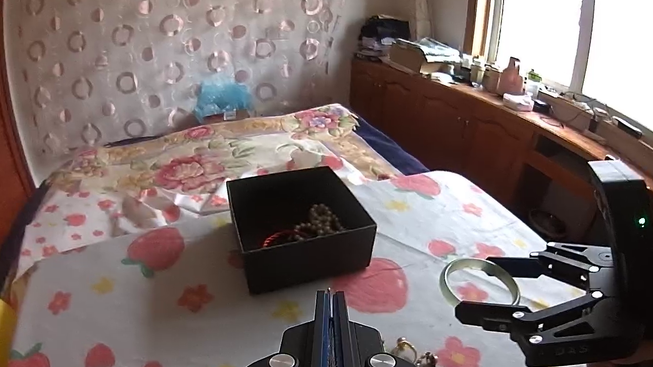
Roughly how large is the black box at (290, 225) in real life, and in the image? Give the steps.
True span ~ 14.7 cm
Edges: (236, 238), (364, 209)
Span in the image = sqrt((364 - 236)**2 + (238 - 209)**2) = 131 px
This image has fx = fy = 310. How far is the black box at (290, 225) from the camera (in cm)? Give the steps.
Distance = focal length * true span / span in the image = 310 * 14.7 / 131 = 34.8 cm
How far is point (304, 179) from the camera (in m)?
0.372
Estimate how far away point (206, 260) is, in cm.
31.9
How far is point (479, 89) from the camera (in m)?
1.511
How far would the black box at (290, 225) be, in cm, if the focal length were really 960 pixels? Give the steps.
Distance = focal length * true span / span in the image = 960 * 14.7 / 131 = 107.7 cm
